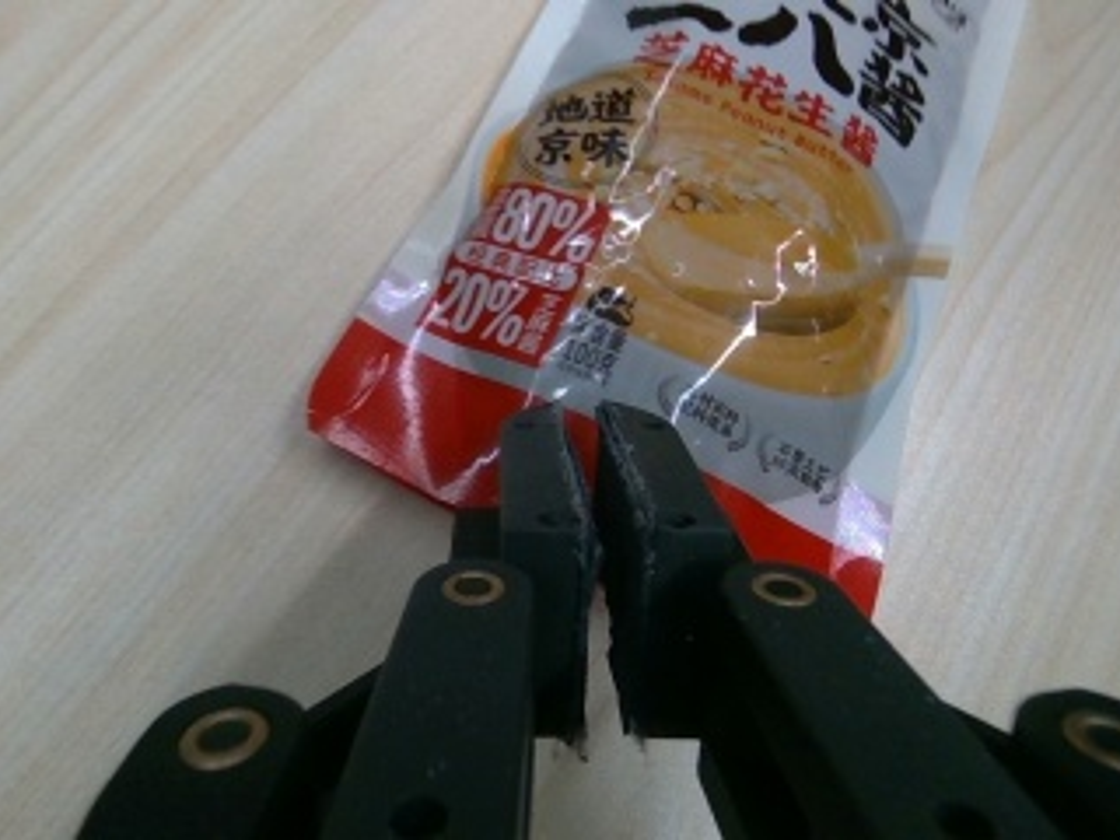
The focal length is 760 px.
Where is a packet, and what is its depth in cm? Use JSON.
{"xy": [677, 253], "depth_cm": 12.3}
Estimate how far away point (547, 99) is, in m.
0.135
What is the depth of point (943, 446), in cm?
13.7
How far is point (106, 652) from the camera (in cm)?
11.5
